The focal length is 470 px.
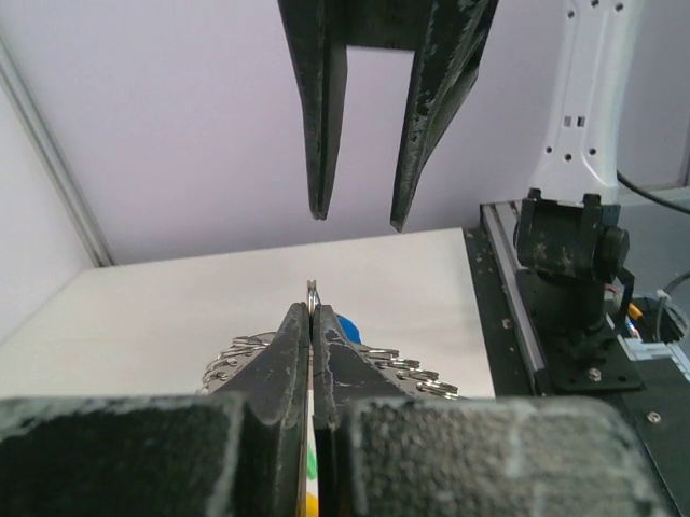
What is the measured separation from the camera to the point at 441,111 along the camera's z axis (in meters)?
0.159

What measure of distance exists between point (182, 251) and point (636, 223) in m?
0.751

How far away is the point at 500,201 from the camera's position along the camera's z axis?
774 mm

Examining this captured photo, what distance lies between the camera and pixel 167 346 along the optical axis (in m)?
0.601

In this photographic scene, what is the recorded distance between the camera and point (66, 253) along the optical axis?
0.828 metres

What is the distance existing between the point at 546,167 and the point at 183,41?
0.571 metres

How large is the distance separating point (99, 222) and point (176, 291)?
28.6 cm

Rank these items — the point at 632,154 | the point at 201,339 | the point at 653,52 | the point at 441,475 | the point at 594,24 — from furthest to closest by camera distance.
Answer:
the point at 632,154 > the point at 653,52 > the point at 201,339 > the point at 594,24 > the point at 441,475

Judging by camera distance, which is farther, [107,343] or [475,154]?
[475,154]

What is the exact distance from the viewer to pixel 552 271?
426mm

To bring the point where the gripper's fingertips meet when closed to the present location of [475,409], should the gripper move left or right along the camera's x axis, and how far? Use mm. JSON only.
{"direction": "right", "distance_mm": 20}

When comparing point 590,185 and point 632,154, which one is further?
point 632,154

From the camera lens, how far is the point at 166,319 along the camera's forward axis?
2.160 feet

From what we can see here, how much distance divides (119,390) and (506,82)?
2.188ft

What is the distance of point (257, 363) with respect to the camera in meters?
0.094

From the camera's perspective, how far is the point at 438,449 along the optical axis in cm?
3.2

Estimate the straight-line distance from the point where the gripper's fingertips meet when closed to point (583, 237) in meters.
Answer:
0.325

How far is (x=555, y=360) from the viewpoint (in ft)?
1.454

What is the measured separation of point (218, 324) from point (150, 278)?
0.238 metres

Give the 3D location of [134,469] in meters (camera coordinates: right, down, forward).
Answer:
(-0.014, 0.014, 0.030)

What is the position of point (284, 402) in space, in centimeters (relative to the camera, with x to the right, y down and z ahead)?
(-1.0, 2.3, 7.3)

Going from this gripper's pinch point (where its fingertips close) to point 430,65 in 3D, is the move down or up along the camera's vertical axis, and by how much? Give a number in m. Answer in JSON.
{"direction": "up", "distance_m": 0.078}

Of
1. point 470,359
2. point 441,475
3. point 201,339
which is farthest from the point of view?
point 201,339

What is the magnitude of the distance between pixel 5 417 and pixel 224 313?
2.069 ft

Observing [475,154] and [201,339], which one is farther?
[475,154]

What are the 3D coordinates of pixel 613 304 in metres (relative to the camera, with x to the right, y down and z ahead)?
(0.284, 0.049, 0.506)

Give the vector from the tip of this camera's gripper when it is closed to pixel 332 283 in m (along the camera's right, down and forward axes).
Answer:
(-0.008, 0.017, 0.509)
